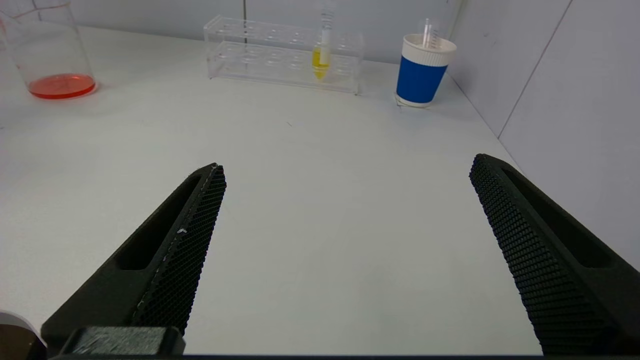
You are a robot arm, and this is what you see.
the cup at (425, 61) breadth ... 2.5 inches
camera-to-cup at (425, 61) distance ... 18.0 inches
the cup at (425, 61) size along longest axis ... 3.5 inches
